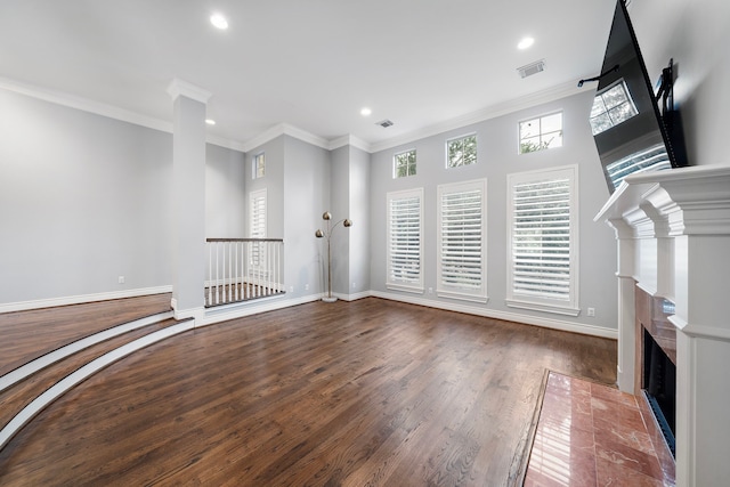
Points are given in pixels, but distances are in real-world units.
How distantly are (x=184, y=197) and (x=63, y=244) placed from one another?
7.05ft

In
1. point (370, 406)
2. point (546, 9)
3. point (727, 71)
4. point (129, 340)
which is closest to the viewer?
point (727, 71)

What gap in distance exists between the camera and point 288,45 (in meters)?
2.96

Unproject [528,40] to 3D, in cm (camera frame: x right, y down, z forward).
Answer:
(178, -221, 286)

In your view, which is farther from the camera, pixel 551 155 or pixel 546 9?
pixel 551 155

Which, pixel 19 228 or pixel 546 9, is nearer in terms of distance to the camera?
pixel 546 9

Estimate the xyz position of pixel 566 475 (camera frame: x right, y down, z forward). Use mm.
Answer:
(1095, 1260, 1430)

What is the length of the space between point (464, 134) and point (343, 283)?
372cm

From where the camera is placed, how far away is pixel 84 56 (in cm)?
314

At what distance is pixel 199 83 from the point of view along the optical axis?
3680 millimetres

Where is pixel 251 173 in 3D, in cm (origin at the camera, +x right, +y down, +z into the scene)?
(-261, -160, 605)

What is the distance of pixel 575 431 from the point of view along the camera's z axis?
1.75m

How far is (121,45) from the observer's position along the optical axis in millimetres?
2953

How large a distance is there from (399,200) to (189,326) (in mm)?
4238

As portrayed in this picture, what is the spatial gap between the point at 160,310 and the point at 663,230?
5043 mm

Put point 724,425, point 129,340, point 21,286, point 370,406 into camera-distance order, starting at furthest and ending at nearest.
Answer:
1. point 21,286
2. point 129,340
3. point 370,406
4. point 724,425

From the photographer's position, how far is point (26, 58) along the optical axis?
315 centimetres

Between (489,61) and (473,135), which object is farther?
(473,135)

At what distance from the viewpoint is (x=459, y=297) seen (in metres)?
4.69

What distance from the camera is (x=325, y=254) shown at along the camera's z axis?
18.9 feet

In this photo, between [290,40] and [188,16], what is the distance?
3.13ft

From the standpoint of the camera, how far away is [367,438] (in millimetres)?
1685

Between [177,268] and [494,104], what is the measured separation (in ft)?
17.6
